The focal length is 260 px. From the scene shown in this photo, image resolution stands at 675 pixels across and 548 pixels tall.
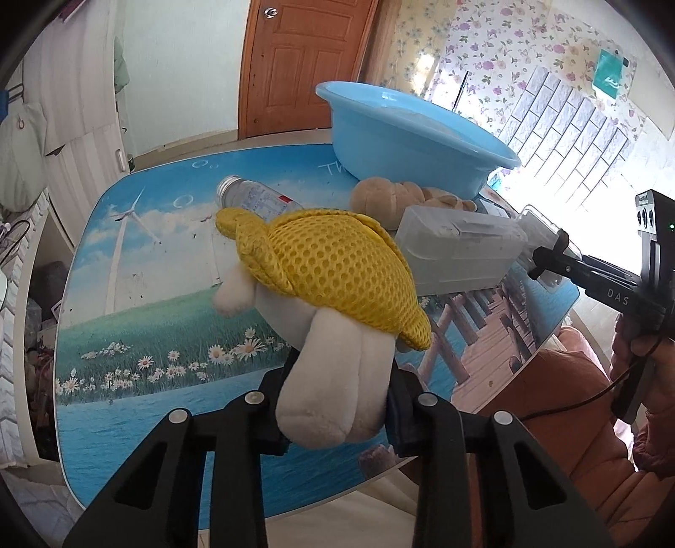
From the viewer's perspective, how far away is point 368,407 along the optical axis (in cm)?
7.9

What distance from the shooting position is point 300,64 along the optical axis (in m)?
1.205

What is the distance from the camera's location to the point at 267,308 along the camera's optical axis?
0.300 feet

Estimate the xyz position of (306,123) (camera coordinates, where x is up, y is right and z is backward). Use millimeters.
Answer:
(1156, -234, -1629)

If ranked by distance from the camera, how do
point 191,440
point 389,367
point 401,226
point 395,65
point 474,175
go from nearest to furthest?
point 191,440
point 389,367
point 401,226
point 474,175
point 395,65

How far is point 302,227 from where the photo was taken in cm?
9.2

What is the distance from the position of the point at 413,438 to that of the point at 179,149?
1.712 m

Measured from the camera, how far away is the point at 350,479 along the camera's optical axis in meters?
0.102

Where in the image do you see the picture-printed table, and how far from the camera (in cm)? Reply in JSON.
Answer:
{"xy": [148, 329], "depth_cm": 12.8}

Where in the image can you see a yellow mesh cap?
(333, 261)

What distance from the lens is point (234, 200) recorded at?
0.172 meters

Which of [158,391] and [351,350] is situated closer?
[351,350]

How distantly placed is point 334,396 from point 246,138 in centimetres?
180.5

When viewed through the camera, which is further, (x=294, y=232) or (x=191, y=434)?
(x=294, y=232)

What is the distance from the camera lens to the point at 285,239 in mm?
88

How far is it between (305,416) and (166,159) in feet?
5.577

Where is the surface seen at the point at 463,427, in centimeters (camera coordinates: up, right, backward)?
(-4.7, 4.1, -6.8)

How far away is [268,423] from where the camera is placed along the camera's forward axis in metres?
0.069

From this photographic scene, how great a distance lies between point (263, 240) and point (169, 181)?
23.3cm
